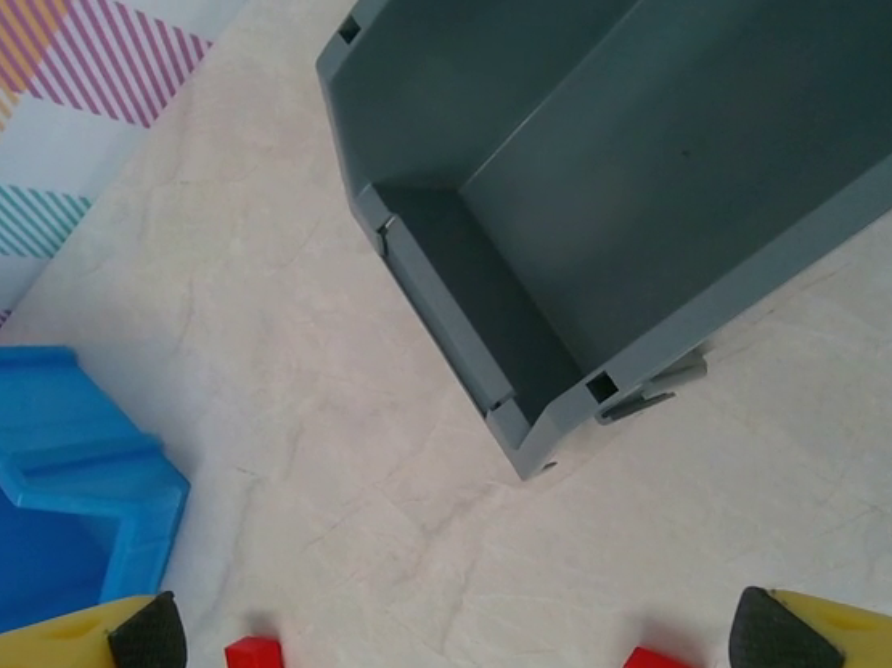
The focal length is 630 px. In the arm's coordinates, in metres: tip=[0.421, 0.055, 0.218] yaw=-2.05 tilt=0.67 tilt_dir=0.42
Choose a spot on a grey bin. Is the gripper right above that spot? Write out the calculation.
Grey bin: at (584, 177)
Where the gripper would land: (711, 442)
Offset right in the image: about -0.054 m
Offset up in the image: about 0.116 m
Image right, in the arm's axes = (cos(yaw), sin(yaw)) = (cos(-2.05), sin(-2.05)) = (-0.461, -0.887)
Image up, in the arm's axes = (-sin(yaw), cos(yaw)) = (0.887, -0.461)
Move = offset right * image right + offset up * image up = -0.054 * (-0.461, -0.887) + 0.116 * (0.887, -0.461) = (0.128, -0.006) m
Target = tip + move = (0.421, 0.055) + (0.128, -0.006) = (0.549, 0.049) m
Length of the move = sqrt(0.128^2 + (-0.006)^2) = 0.128 m
Lined up (within 0.02 m)? 0.128 >= 0.02, so no
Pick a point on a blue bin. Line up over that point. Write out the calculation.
Blue bin: at (61, 501)
Where the gripper would land: (711, 442)
Offset right in the image: about -0.337 m
Offset up in the image: about -0.046 m
Image right, in the arm's axes = (cos(yaw), sin(yaw)) = (cos(-2.05), sin(-2.05)) = (-0.461, -0.887)
Image up, in the arm's axes = (-sin(yaw), cos(yaw)) = (0.887, -0.461)
Move = offset right * image right + offset up * image up = -0.337 * (-0.461, -0.887) + (-0.046) * (0.887, -0.461) = (0.115, 0.320) m
Target = tip + move = (0.421, 0.055) + (0.115, 0.320) = (0.536, 0.375) m
Length of the move = sqrt(0.115^2 + 0.320^2) = 0.340 m
Lined up before moving (within 0.02 m)? 0.340 >= 0.02, so no
